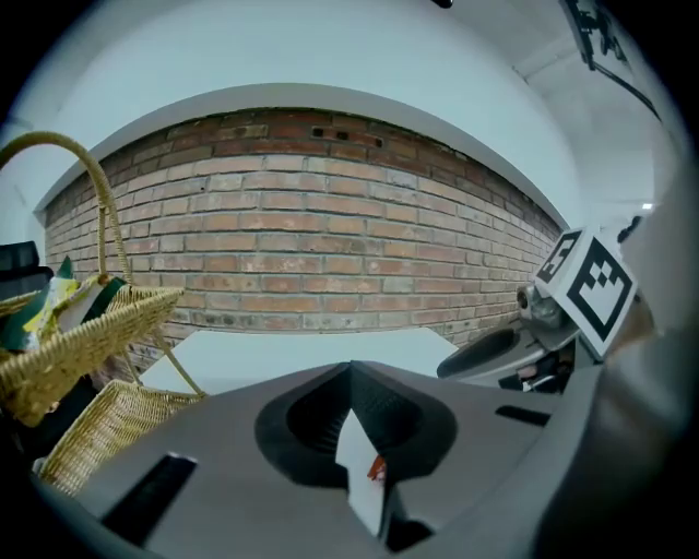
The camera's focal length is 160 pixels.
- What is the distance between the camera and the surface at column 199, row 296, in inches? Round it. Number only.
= 16
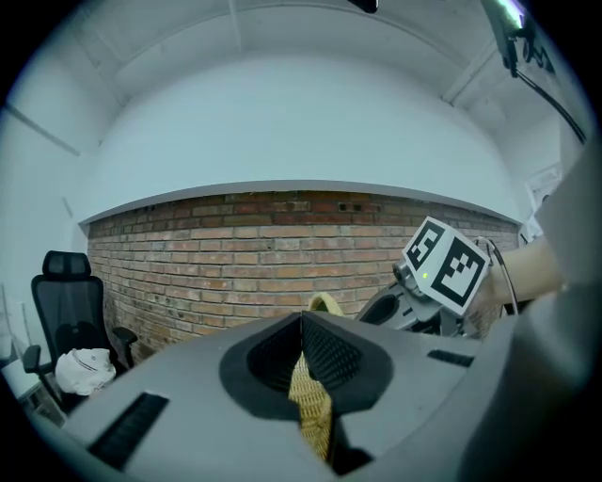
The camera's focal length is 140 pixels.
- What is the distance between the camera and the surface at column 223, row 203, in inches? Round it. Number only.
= 25
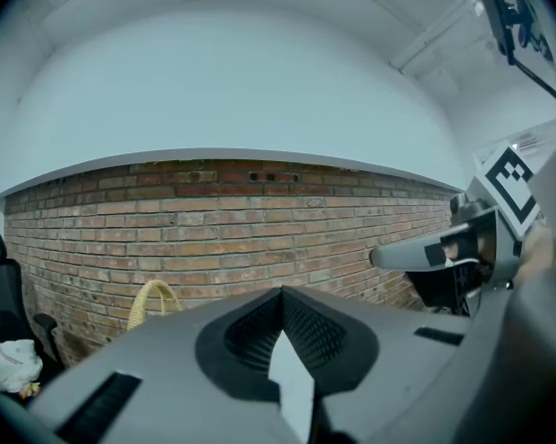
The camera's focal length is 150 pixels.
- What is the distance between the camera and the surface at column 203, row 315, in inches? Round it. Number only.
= 3
